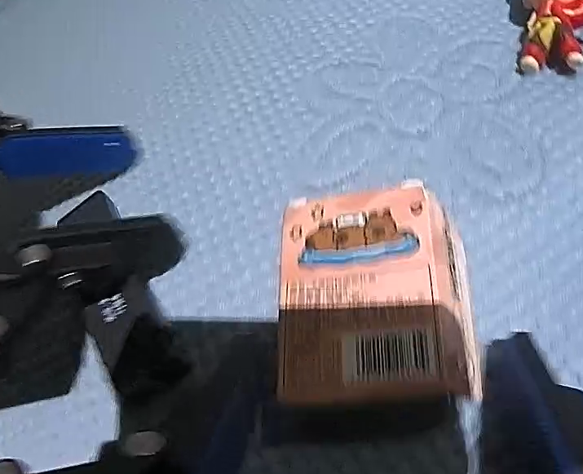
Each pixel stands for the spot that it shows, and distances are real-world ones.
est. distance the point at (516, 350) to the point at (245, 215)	10.0 centimeters.
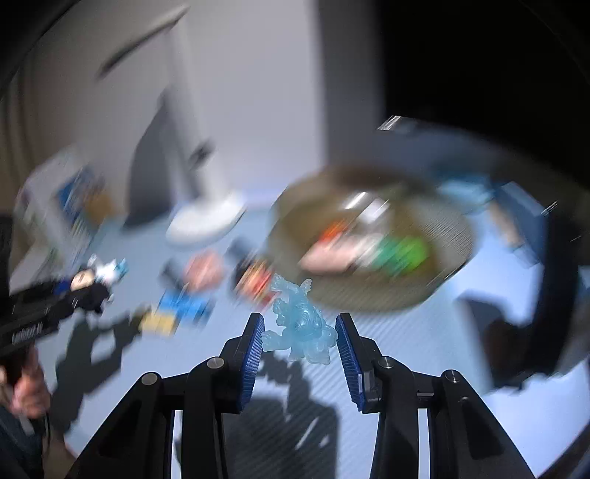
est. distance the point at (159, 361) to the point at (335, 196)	37.0 centimeters.
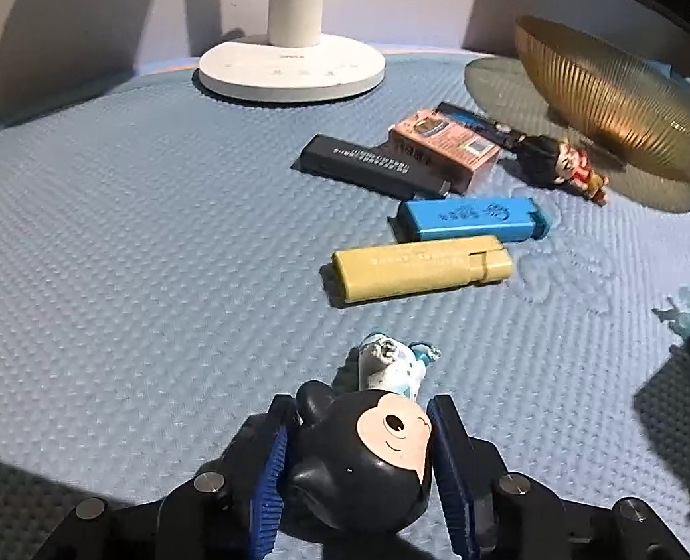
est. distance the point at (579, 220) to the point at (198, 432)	23.5 centimeters.
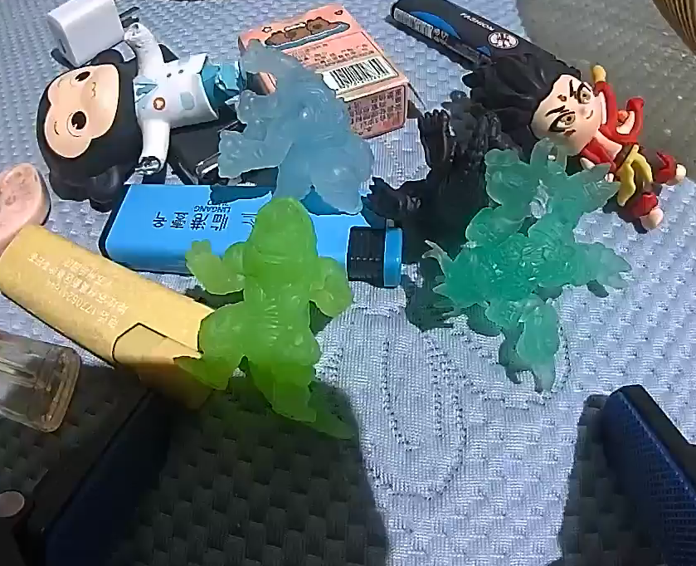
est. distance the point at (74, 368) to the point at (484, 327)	10.3 centimeters.
